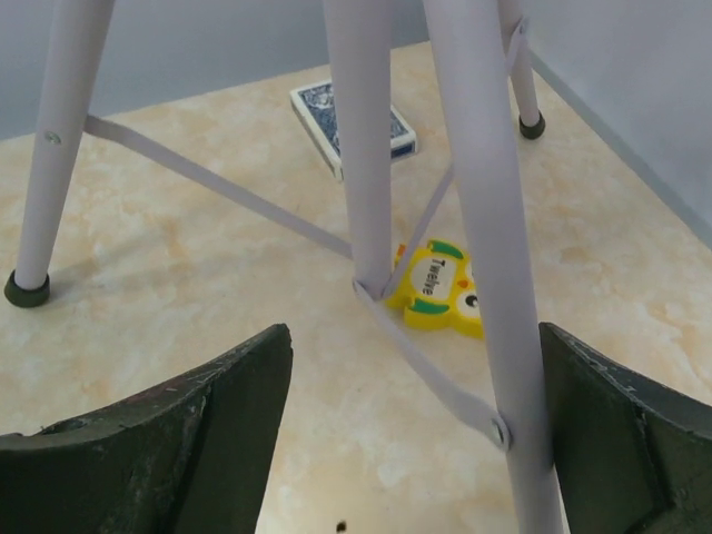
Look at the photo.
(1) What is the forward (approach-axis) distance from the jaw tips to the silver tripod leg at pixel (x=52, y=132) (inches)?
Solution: ~2.6 inches
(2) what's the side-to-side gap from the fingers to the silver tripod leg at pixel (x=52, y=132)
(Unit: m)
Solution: 0.129 meters to the left
